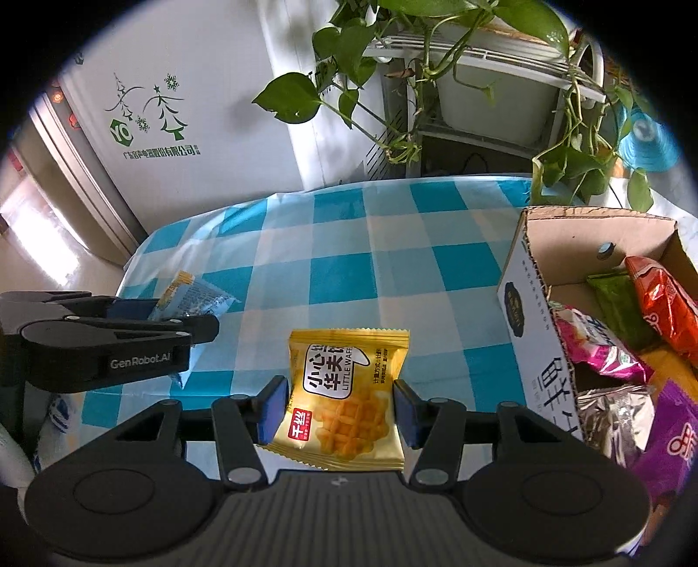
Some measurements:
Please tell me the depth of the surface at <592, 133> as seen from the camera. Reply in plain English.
The distance between the lens and the surface at <592, 133> is 0.221 metres.

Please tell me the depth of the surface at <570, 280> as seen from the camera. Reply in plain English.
The distance between the lens and the surface at <570, 280> is 0.218 metres.

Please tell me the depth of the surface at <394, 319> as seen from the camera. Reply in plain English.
The distance between the lens and the surface at <394, 319> is 0.245 metres.

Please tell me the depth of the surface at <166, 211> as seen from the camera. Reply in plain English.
The distance between the lens and the surface at <166, 211> is 0.553 metres.

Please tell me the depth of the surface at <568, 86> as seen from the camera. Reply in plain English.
The distance between the lens and the surface at <568, 86> is 0.170 metres.

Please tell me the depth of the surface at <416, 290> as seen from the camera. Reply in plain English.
The distance between the lens and the surface at <416, 290> is 0.259 metres.

